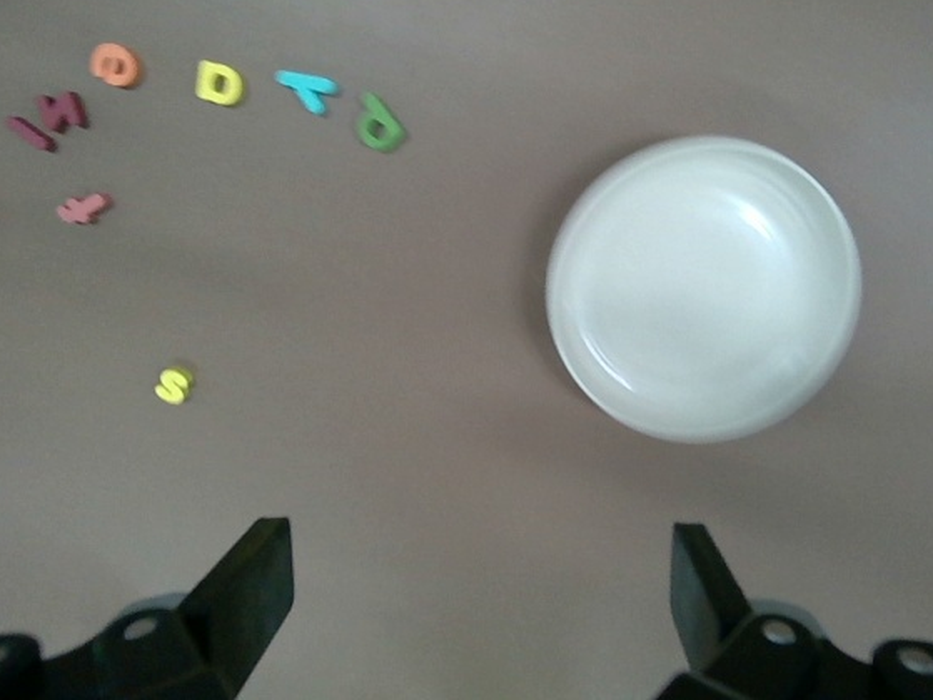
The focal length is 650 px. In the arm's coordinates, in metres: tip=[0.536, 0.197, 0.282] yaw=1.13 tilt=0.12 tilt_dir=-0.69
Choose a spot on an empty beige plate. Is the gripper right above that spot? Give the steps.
Empty beige plate: at (705, 288)
Going straight down, the gripper lands at: (522, 291)
Gap right in the image ≈ 0.122 m
Gap up in the image ≈ 0.003 m
Image right, in the arm's axes = (cos(yaw), sin(yaw)) = (cos(1.13), sin(1.13)) = (0.427, 0.904)
Image up, in the arm's axes = (-sin(yaw), cos(yaw)) = (-0.904, 0.427)
Move = gap right * image right + gap up * image up = 0.122 * (0.427, 0.904) + 0.003 * (-0.904, 0.427) = (0.049, 0.112) m
New position = tip + move = (0.536, 0.197) + (0.049, 0.112) = (0.585, 0.309) m
Distance to move = sqrt(0.049^2 + 0.112^2) = 0.122 m
Lined up (within 0.02 m)? 0.122 >= 0.02, so no
